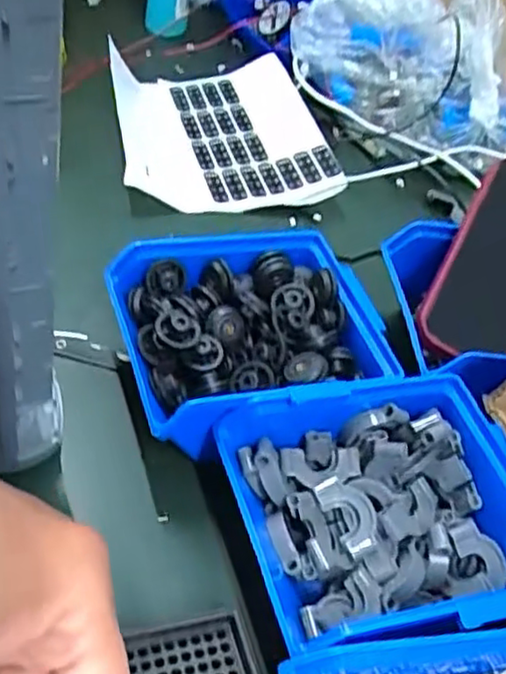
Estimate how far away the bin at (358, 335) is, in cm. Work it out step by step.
Edges: (136, 385), (365, 290)
True size ≈ 13.9 cm
Apparent size = sqrt((365 - 136)^2 + (385 - 290)^2) = 248 px
Focal length ≈ 660 px
Distance from the camera = focal length * true size / apparent size = 660 * 13.9 / 248 = 37.0 cm
